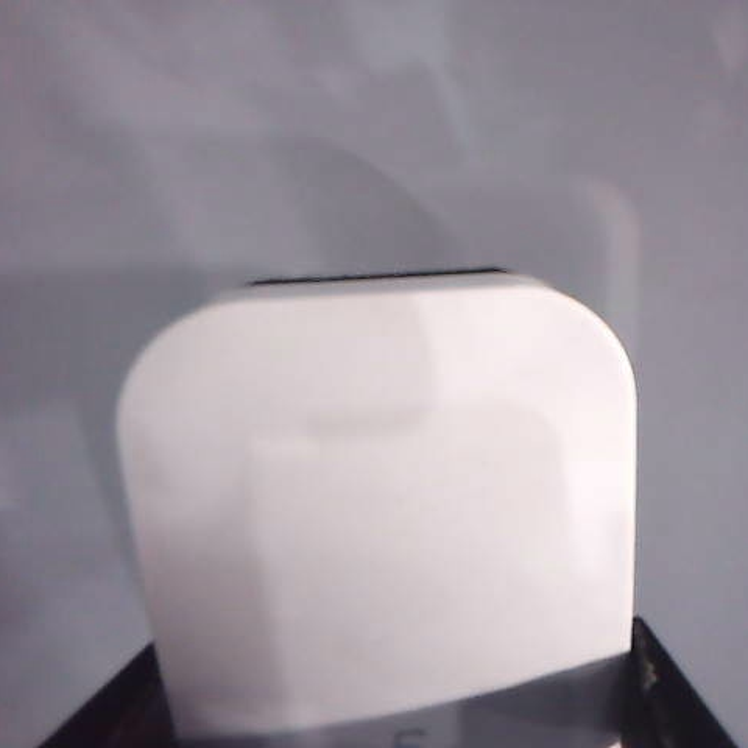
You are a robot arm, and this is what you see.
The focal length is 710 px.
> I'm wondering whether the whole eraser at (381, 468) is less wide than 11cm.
yes
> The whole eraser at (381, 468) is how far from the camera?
7.9cm
